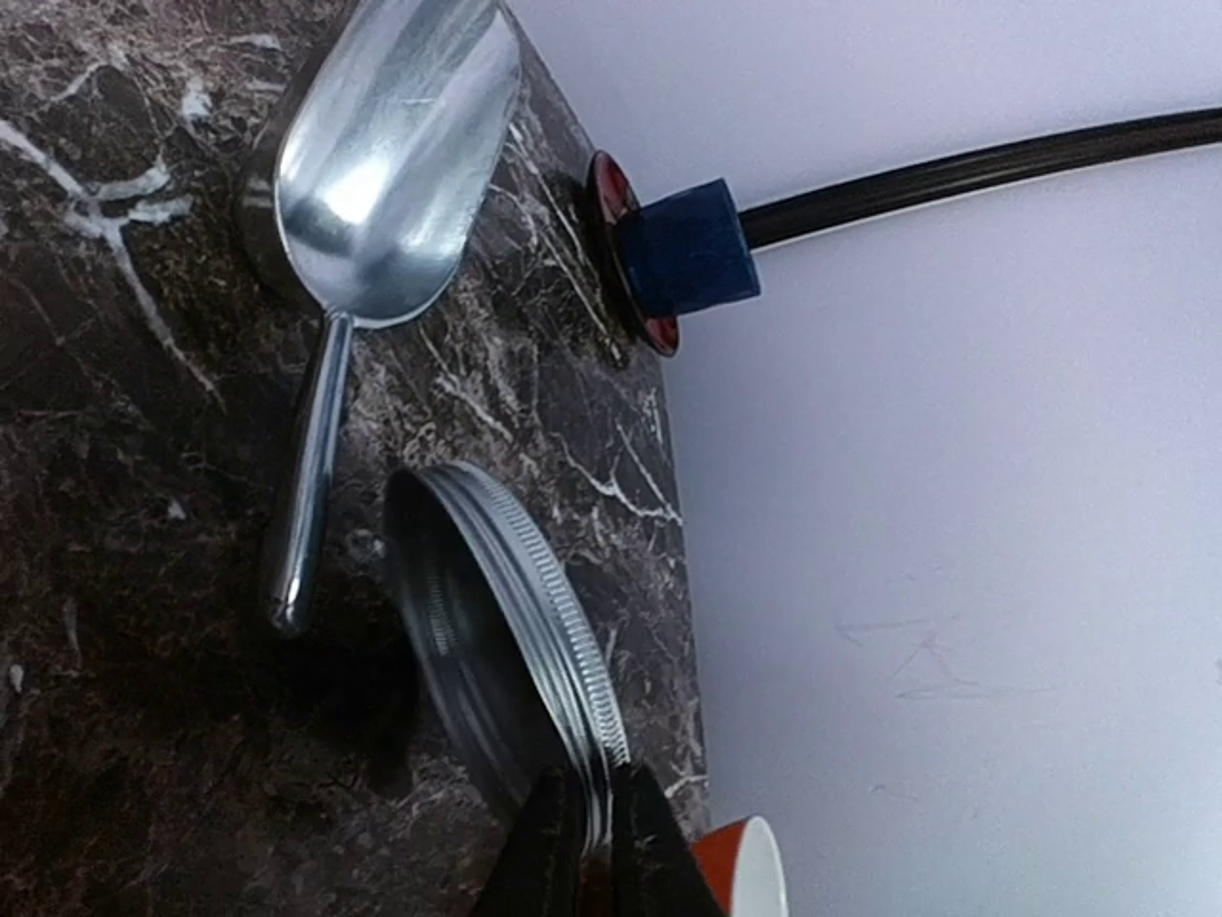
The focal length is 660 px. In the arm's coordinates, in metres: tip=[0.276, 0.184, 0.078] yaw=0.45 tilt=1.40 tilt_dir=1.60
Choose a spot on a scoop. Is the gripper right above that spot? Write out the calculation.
Scoop: at (375, 153)
Spot straight below the gripper: (302, 791)
Offset right in the image ≈ -0.061 m, after correcting for the viewing angle (in raw pixels, the point is right of the landing spot)
Offset up in the image ≈ 0.125 m
Image right, in the arm's axes = (cos(yaw), sin(yaw)) = (cos(0.45), sin(0.45)) = (0.900, 0.435)
Image up, in the arm's axes = (-sin(yaw), cos(yaw)) = (-0.435, 0.900)
Move = offset right × image right + offset up × image up = -0.061 × (0.900, 0.435) + 0.125 × (-0.435, 0.900) = (-0.109, 0.086) m
New position = tip + move = (0.276, 0.184) + (-0.109, 0.086) = (0.167, 0.270) m
Length of the move = √((-0.109)² + 0.086²) = 0.139 m
Lined up (within 0.02 m)? 0.139 ≥ 0.02, so no
